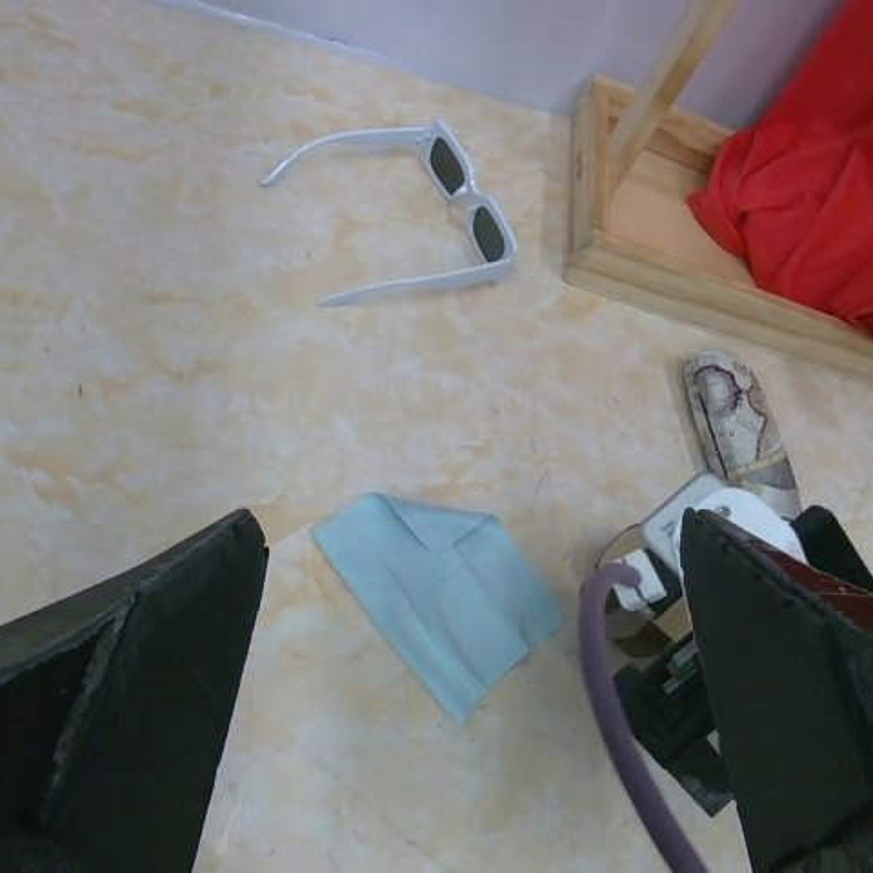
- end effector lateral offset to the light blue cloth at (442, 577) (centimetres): 2 left
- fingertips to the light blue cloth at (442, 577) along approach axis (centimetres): 13
